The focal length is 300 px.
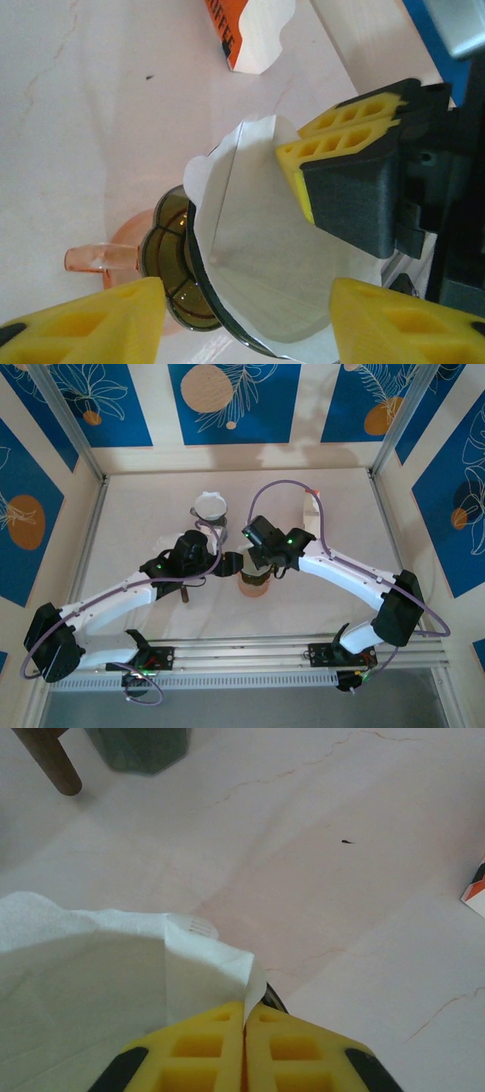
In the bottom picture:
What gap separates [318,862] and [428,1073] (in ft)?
0.677

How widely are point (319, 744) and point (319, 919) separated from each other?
0.536 feet

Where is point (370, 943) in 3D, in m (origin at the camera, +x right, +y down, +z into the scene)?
(0.114, 0.030, 0.263)

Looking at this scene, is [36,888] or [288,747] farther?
[288,747]

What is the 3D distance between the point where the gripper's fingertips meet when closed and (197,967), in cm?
2.2

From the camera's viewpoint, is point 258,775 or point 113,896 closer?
point 113,896

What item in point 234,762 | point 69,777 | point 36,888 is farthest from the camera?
point 234,762

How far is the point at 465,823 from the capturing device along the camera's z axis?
28.2 cm

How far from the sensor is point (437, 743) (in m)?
0.287

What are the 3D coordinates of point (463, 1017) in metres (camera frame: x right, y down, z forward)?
(0.198, 0.096, 0.263)

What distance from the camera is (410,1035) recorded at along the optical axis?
0.845 ft

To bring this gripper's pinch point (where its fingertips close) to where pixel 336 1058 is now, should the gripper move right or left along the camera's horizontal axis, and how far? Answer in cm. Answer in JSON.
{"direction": "right", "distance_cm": 1.8}

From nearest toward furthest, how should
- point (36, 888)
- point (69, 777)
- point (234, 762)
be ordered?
point (69, 777)
point (36, 888)
point (234, 762)

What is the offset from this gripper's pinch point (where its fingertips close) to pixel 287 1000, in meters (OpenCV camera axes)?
(0.037, 0.043, 0.158)

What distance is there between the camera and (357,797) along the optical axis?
0.901 feet

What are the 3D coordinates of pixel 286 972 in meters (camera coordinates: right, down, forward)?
(0.038, 0.053, 0.254)

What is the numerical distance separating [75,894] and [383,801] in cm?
28.7

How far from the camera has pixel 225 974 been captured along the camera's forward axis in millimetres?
94

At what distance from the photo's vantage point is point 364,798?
27.5 centimetres

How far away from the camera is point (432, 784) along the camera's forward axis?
283 mm

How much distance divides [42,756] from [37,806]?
8.0 cm

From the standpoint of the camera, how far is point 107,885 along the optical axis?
0.247m

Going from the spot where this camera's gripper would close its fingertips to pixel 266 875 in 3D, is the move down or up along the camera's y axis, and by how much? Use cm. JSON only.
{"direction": "up", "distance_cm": 6.4}

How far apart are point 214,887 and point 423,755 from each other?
0.240m

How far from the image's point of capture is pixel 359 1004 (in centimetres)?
25.6

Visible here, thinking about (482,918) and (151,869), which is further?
(482,918)

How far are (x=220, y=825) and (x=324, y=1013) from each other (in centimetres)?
18.5
